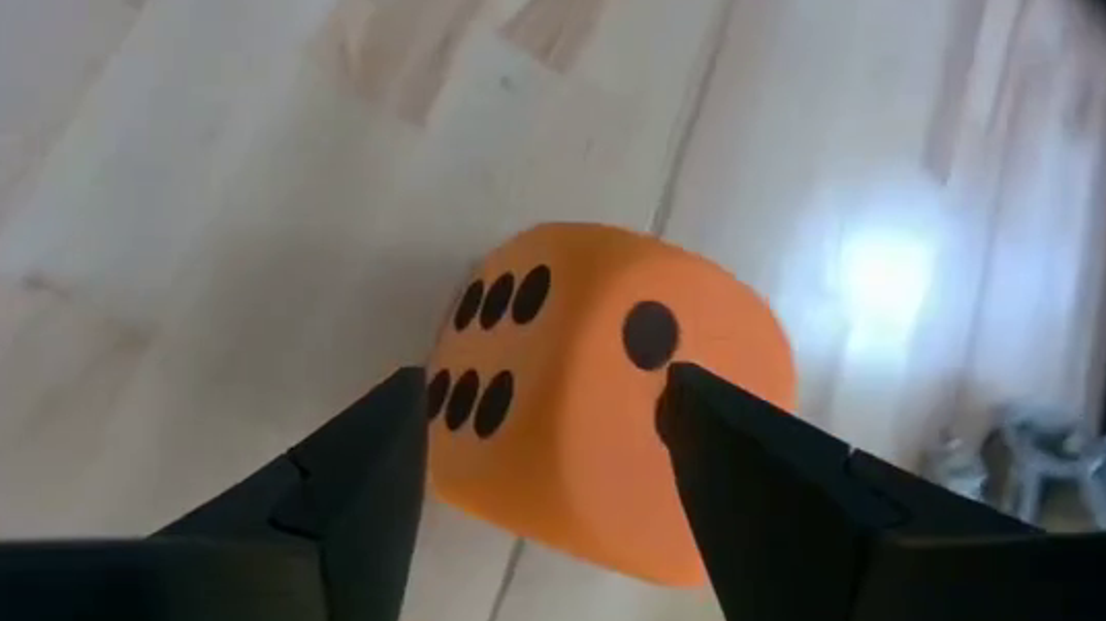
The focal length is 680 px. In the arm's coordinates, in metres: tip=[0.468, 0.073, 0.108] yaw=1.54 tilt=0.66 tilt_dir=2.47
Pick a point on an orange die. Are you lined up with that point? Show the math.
Orange die: at (595, 304)
Going straight down, the gripper lands at: (380, 401)
Gap right in the image ≈ 0.029 m
Gap up in the image ≈ 0.023 m
Image right, in the arm's axes = (cos(yaw), sin(yaw)) = (cos(1.54), sin(1.54)) = (0.031, 1.000)
Image up, in the arm's axes = (-sin(yaw), cos(yaw)) = (-1.000, 0.031)
Move = gap right * image right + gap up * image up = 0.029 * (0.031, 1.000) + 0.023 * (-1.000, 0.031) = (-0.022, 0.030) m
Target = tip + move = (0.468, 0.073) + (-0.022, 0.030) = (0.446, 0.103) m
Length of the move = sqrt((-0.022)^2 + 0.030^2) = 0.037 m
Lined up (within 0.02 m)? 0.037 >= 0.02, so no
